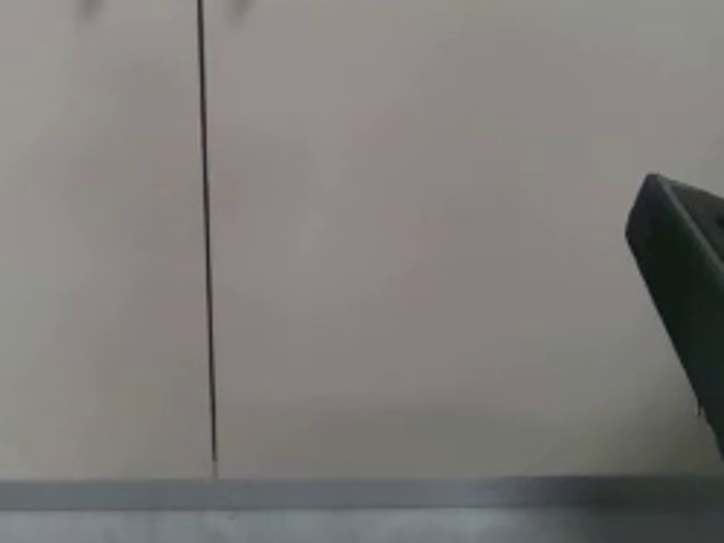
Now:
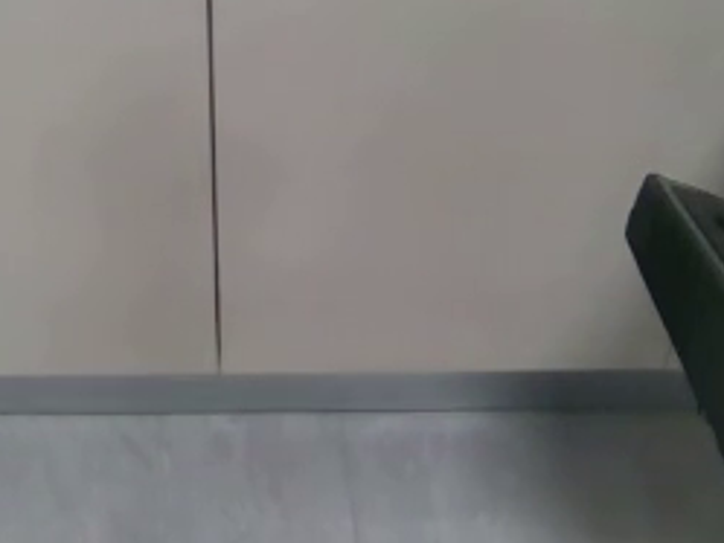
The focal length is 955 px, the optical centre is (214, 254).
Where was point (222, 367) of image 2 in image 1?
[217, 471]
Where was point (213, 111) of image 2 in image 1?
[208, 205]
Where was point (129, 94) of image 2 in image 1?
[110, 186]
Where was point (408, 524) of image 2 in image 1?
out of view
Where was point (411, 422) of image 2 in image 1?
[428, 521]
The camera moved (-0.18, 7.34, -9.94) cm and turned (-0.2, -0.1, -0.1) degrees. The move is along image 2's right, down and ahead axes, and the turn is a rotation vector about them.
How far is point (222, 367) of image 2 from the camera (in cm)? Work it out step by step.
Match in image 1: (217, 471)
Lens distortion: small
Without the rotation = (217, 471) rotated by (0.2, 0.1, 0.1) degrees = (218, 468)
Shift in y = 468 - 367 = 101 px
Pixels from centre = 468 - 254 = 214 px
Depth = (focal length * move down - pixels from centre * move ahead) / shift = (955 * 7.34 - 214 * (-9.94)) / 101 = (7009.7 - (-2127.16)) / 101 = 9136.86 / 101 = 90.5 cm
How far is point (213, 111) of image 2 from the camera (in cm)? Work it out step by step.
Match in image 1: (208, 205)
Lens distortion: small
Without the rotation = (208, 205) rotated by (0.2, 0.1, 0.1) degrees = (210, 202)
Shift in y = 202 - 111 = 91 px
Pixels from centre = 202 - 254 = -52 px
Depth = (focal length * move down - pixels from centre * move ahead) / shift = (955 * 7.34 - (-52) * (-9.94)) / 91 = (7009.7 - 516.88) / 91 = 6492.82 / 91 = 71.3 cm
